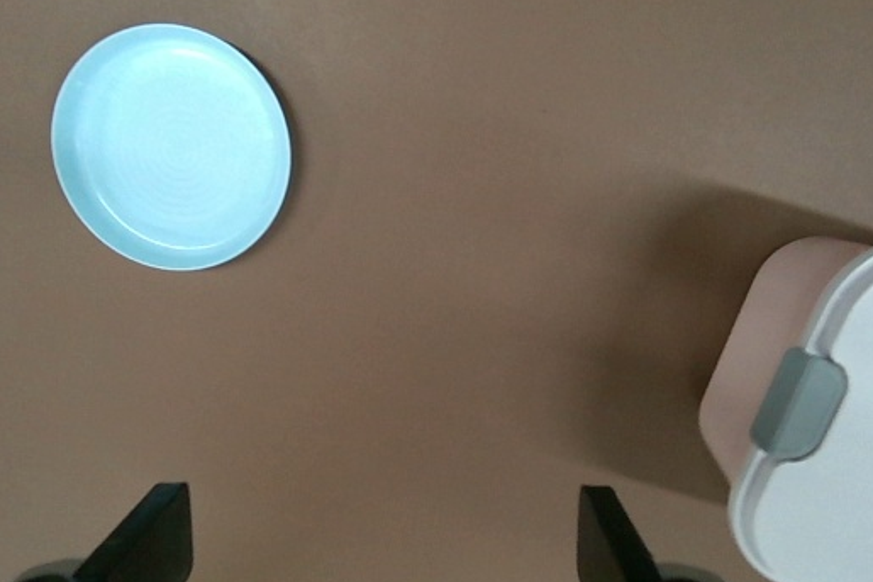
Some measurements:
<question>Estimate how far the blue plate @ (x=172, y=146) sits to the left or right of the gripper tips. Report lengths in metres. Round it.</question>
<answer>0.19 metres left.</answer>
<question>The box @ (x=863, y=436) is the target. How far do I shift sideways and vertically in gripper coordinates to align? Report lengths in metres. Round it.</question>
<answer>0.27 metres right; 0.05 metres down.</answer>
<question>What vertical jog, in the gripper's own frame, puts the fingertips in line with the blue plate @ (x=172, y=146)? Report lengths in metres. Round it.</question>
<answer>0.13 metres up.</answer>
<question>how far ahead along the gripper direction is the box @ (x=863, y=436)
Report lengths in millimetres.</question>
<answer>217 millimetres.</answer>
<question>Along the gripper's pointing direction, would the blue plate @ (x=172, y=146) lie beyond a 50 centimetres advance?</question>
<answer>No.</answer>
